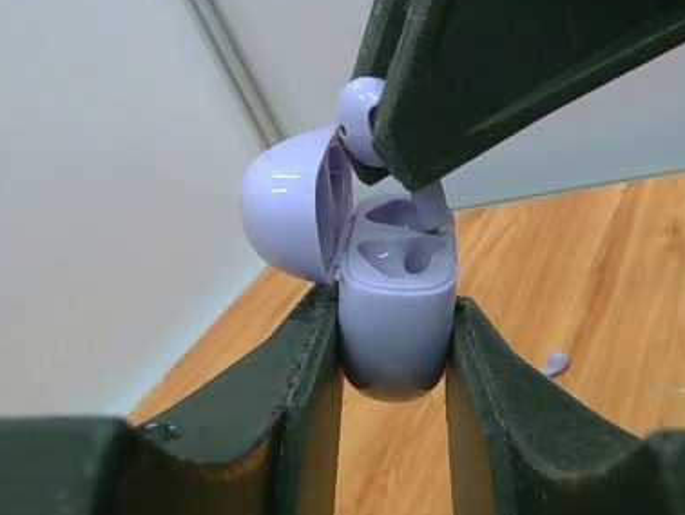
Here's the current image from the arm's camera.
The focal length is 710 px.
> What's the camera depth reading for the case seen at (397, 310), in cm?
11.3 centimeters.
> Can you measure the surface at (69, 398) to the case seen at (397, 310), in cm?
68.3 centimeters.
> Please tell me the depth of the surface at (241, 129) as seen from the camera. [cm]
95.0 centimeters.
